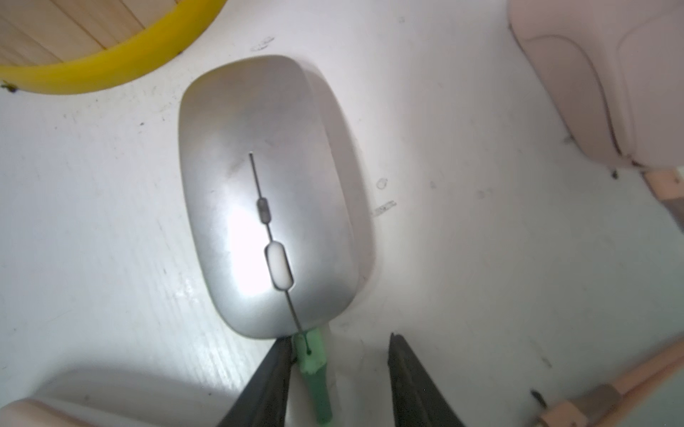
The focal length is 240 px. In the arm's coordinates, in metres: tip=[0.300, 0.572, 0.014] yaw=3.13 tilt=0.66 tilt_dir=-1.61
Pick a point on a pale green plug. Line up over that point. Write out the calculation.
Pale green plug: pixel (313, 366)
Spot straight below the gripper: (341, 347)
Gap right in the image ≈ -0.011 m
Gap up in the image ≈ -0.004 m
Image right, in the arm's axes = (cos(yaw), sin(yaw)) = (cos(3.13), sin(3.13)) = (-1.000, 0.012)
Image up, in the arm's axes = (-sin(yaw), cos(yaw)) = (-0.012, -1.000)
Move = gap right × image right + gap up × image up = -0.011 × (-1.000, 0.012) + (-0.004) × (-0.012, -1.000) = (0.011, 0.004) m
New position = tip + move = (0.300, 0.572) + (0.011, 0.004) = (0.311, 0.576) m
Length of the move = √(0.011² + 0.004²) = 0.012 m
Already lined up (within 0.02 m)? 0.012 < 0.02, so yes
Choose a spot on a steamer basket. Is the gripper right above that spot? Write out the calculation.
Steamer basket: pixel (110, 70)
Spot straight below the gripper: (341, 347)
Gap right in the image ≈ -0.104 m
Gap up in the image ≈ 0.108 m
Image right, in the arm's axes = (cos(yaw), sin(yaw)) = (cos(3.13), sin(3.13)) = (-1.000, 0.012)
Image up, in the arm's axes = (-sin(yaw), cos(yaw)) = (-0.012, -1.000)
Move = gap right × image right + gap up × image up = -0.104 × (-1.000, 0.012) + 0.108 × (-0.012, -1.000) = (0.103, -0.109) m
New position = tip + move = (0.300, 0.572) + (0.103, -0.109) = (0.403, 0.463) m
Length of the move = √(0.103² + (-0.109)²) = 0.150 m
Lined up (within 0.02 m)? 0.150 ≥ 0.02, so no
